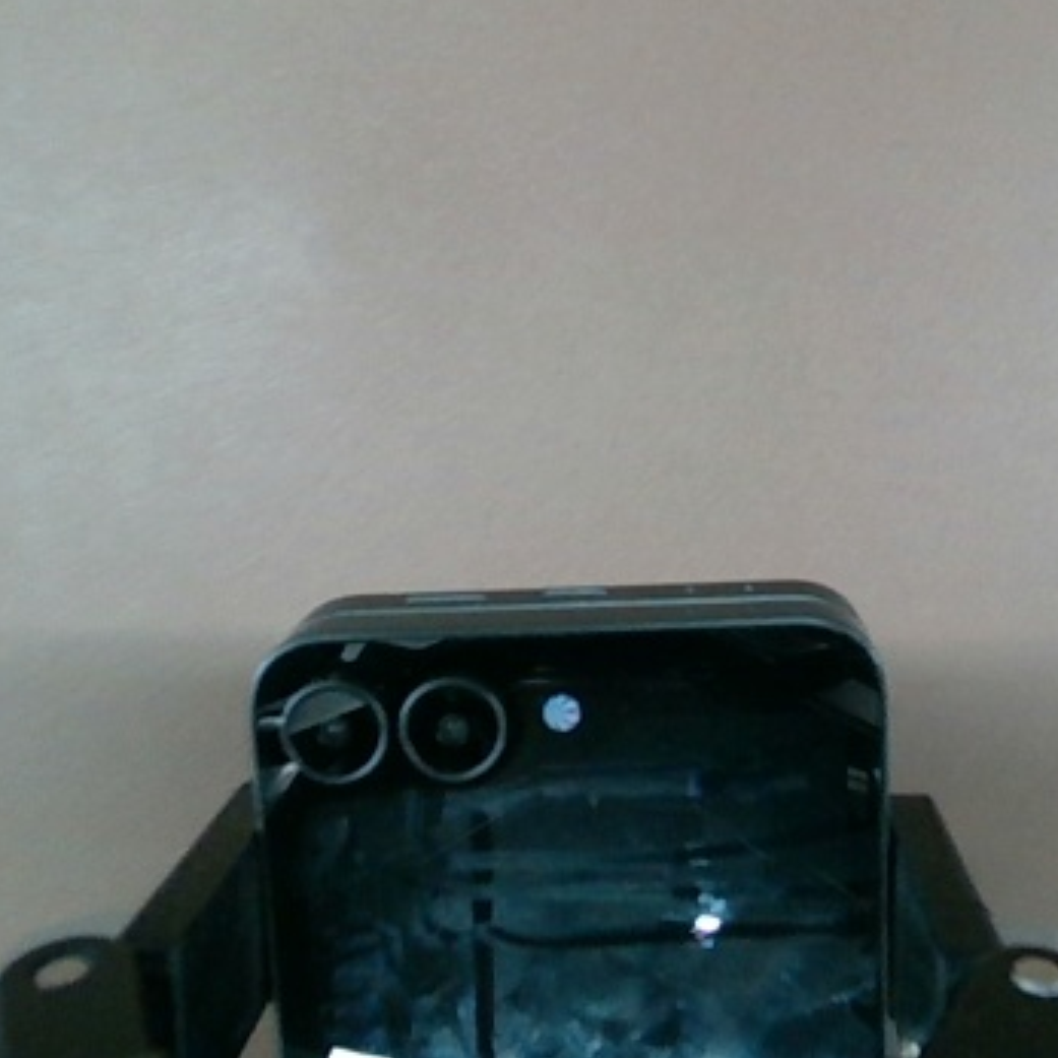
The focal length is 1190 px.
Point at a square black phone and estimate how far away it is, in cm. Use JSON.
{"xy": [574, 824], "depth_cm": 13.1}
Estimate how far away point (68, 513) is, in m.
0.205
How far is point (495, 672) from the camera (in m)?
0.130
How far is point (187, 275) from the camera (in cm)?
21.3
